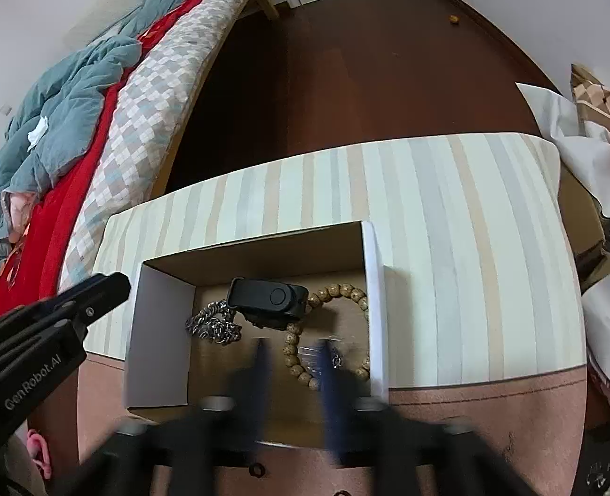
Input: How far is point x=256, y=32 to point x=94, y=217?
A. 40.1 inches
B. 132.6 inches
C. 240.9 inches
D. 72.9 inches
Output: D
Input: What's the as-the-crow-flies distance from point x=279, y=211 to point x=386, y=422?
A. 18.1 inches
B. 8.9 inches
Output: B
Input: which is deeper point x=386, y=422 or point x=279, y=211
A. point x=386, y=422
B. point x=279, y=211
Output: B
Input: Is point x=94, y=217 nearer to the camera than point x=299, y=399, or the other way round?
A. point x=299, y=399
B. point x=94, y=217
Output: A
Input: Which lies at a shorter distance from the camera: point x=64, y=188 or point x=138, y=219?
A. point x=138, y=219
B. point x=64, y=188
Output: A
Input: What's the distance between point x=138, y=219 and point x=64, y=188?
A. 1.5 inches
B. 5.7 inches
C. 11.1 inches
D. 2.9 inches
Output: C
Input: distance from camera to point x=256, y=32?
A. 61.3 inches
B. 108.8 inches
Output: A
